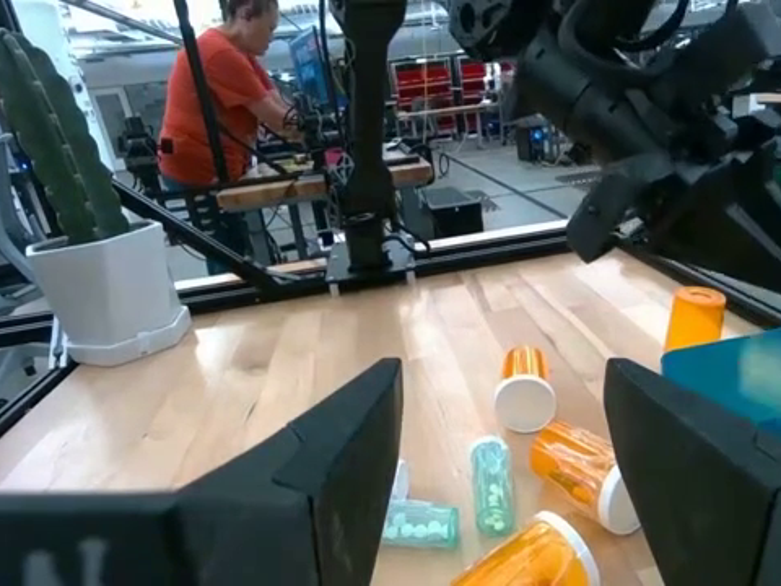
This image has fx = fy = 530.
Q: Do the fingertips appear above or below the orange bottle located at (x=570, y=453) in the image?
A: above
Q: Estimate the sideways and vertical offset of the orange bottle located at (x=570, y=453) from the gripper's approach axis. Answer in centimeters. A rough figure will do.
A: right: 6cm / down: 15cm
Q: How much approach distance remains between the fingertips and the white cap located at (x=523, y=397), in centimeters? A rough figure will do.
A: 24cm
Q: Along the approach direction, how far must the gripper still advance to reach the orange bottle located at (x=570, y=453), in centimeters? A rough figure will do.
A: 17cm
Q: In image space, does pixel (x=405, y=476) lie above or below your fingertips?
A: below
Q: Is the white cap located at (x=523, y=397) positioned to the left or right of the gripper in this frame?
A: right
